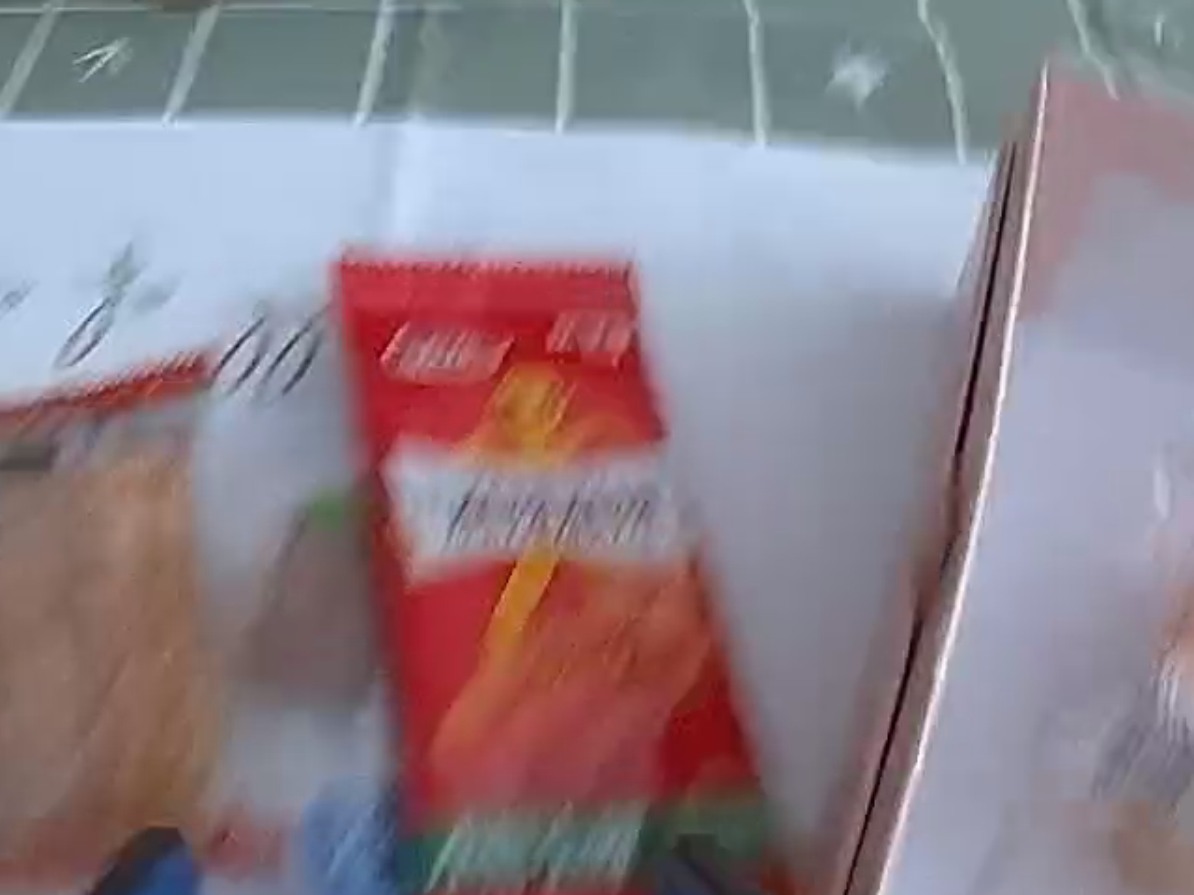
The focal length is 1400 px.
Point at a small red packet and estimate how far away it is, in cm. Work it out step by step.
Pixel: (563, 688)
Endpoints: (381, 612), (700, 577)
Size in pixels = √((700 - 381)² + (612 - 577)²) = 321 px
Real size ≈ 5.7 cm
Distance = focal length × real size / size in pixels = 1400 × 5.7 / 321 = 24.9 cm
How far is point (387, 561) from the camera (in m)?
0.240
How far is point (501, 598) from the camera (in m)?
0.236
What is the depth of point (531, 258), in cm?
30.2
